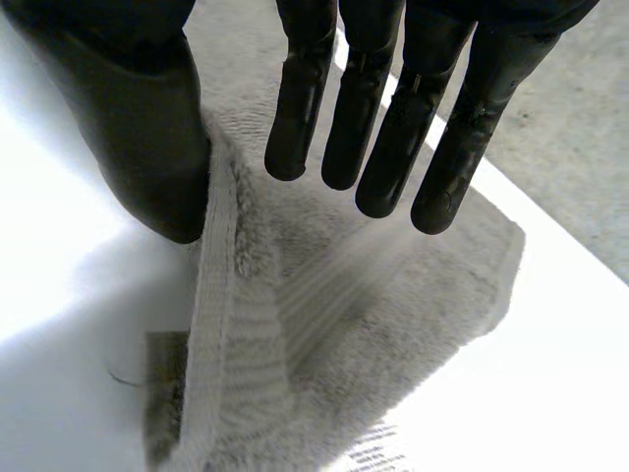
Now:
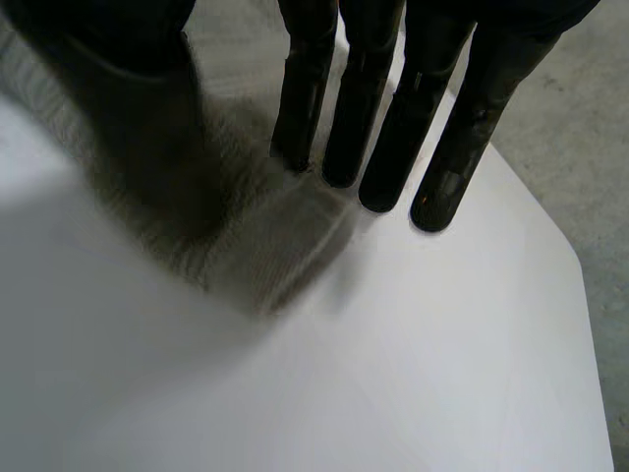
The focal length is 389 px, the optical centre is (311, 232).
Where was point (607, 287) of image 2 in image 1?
out of view
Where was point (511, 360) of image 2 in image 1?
out of view
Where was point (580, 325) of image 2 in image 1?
out of view
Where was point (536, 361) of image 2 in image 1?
out of view
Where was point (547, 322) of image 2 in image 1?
out of view
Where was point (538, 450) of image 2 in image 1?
out of view
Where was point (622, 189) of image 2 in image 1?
out of view
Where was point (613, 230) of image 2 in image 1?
out of view
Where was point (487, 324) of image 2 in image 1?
out of view
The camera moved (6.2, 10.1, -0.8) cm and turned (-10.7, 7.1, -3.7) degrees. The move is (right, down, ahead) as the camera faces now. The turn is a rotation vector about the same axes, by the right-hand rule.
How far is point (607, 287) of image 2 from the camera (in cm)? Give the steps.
Match in image 1: out of view, so can't triangulate
Estimated depth ≈ 59.4 cm
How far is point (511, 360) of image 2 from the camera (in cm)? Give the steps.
Match in image 1: out of view, so can't triangulate
Estimated depth ≈ 26.1 cm
